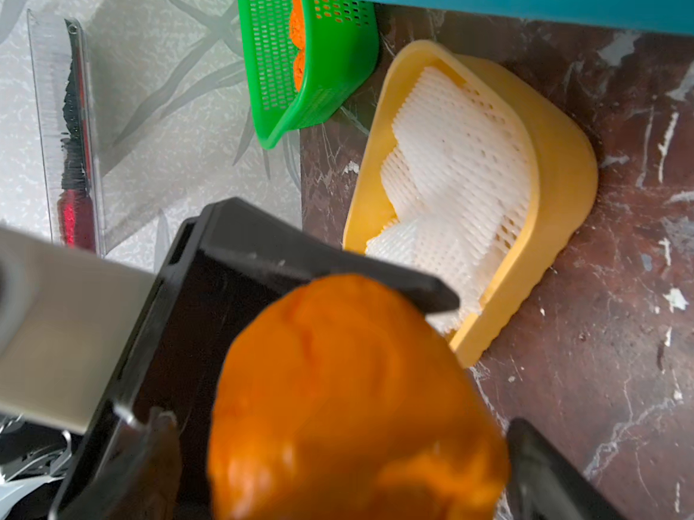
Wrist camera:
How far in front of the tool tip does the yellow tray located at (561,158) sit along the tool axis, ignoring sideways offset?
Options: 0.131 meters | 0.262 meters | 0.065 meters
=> 0.131 meters
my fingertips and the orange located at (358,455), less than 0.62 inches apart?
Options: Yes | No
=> No
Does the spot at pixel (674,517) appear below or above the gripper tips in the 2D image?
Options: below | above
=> below
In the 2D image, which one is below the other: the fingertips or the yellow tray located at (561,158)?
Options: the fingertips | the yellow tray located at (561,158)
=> the fingertips
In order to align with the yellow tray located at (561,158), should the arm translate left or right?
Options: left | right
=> right
